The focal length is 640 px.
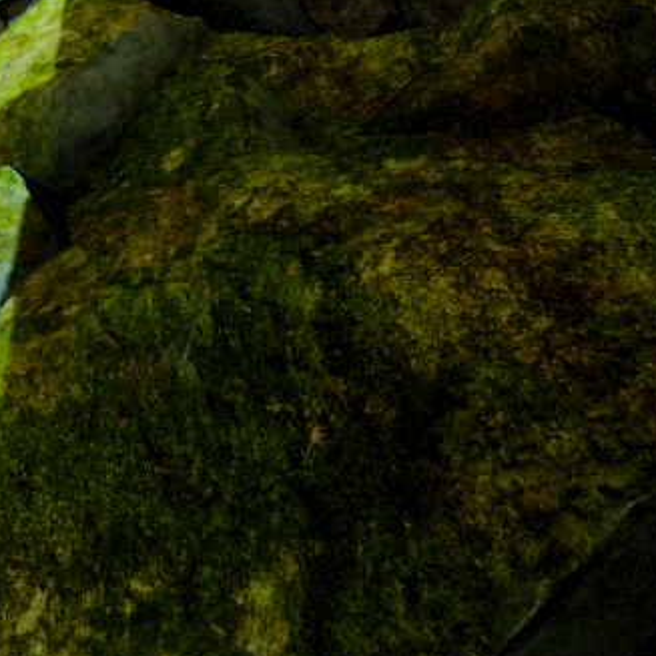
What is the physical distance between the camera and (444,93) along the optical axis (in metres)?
3.87

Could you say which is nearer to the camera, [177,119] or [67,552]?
[67,552]

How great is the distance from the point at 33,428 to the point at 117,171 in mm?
2332

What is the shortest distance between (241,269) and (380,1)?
577cm

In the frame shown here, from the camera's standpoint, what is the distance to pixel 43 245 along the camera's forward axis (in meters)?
3.65

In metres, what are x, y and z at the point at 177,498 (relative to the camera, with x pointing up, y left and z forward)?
(-0.64, 0.60, 2.60)

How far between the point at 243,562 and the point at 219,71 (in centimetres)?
365

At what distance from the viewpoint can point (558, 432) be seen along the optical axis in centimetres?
202

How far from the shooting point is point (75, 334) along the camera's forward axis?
2782mm

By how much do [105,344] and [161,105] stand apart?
2.76m

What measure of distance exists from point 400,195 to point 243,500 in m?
1.38

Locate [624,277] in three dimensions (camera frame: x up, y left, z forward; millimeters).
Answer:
(185, -898, 2231)

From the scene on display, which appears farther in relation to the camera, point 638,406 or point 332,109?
point 332,109

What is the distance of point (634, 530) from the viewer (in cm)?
192

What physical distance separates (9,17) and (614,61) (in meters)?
8.55

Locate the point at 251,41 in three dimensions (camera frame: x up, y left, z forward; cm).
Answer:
(253, 66, 530)

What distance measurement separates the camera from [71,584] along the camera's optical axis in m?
2.50

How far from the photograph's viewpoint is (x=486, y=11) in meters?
3.96

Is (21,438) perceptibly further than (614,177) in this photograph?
Yes

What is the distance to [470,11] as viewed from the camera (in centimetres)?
413

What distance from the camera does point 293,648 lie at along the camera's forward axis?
2268 mm

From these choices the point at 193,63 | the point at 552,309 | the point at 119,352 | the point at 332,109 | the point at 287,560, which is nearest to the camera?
the point at 552,309

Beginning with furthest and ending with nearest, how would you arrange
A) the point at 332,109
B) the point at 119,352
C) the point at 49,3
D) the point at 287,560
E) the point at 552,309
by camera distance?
the point at 49,3 → the point at 332,109 → the point at 119,352 → the point at 287,560 → the point at 552,309
